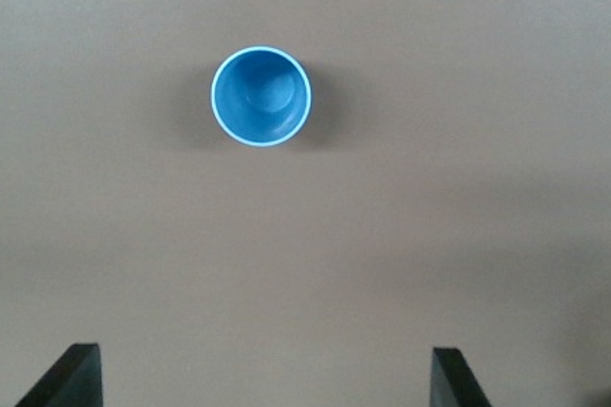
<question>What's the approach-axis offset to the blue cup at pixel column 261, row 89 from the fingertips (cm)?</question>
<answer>39.3 centimetres</answer>
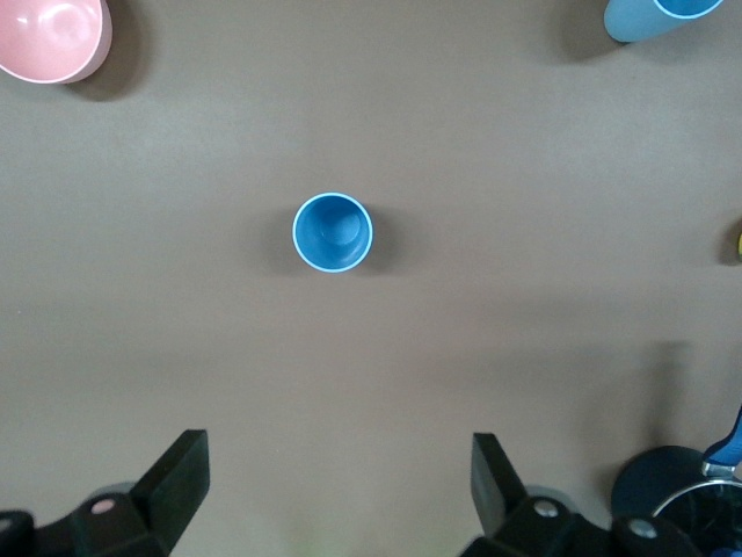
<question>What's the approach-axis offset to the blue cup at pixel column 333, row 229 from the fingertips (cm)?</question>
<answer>39.3 centimetres</answer>
